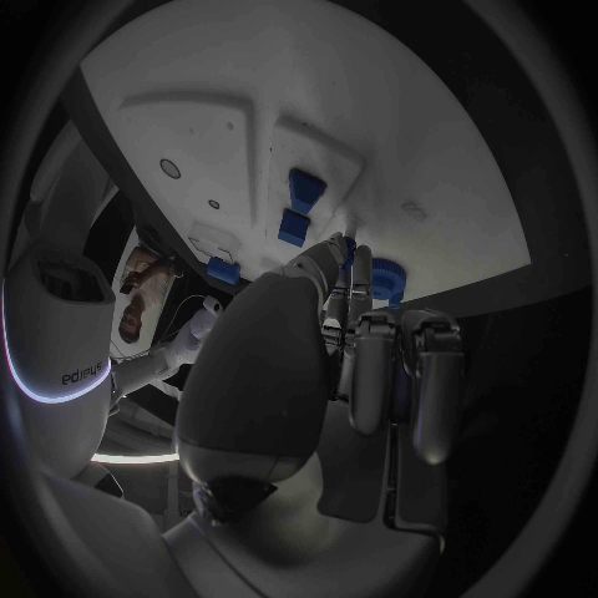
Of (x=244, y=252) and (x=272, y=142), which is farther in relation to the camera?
(x=244, y=252)

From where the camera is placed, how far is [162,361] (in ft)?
1.626

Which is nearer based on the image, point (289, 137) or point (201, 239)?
point (289, 137)

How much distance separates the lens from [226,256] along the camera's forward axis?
23.3 centimetres

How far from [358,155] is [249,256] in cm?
21.5

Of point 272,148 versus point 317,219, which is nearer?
point 272,148

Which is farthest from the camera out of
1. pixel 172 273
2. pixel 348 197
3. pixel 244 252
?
pixel 172 273

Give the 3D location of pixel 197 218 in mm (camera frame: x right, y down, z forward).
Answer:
(-139, -87, 194)

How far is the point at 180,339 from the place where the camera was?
0.459 meters

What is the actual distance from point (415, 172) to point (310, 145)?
6.2 centimetres

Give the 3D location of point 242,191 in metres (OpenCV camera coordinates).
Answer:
(-0.049, -0.071, 0.125)

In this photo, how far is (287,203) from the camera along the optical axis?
126 mm

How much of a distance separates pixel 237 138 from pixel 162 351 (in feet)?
2.229

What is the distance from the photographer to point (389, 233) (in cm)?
13.1

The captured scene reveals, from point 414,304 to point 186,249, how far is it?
0.485 metres

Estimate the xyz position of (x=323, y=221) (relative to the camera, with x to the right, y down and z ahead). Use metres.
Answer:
(0.018, -0.052, 0.134)

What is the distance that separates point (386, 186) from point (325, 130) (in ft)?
0.158

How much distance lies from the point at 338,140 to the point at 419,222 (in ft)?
0.256

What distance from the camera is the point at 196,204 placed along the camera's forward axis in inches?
6.12

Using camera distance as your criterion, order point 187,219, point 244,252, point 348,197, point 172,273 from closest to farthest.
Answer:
point 348,197 < point 187,219 < point 244,252 < point 172,273

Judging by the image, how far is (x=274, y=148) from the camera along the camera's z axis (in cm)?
8.4

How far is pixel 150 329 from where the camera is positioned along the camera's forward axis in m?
1.133

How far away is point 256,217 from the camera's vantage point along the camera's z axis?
16.9 cm
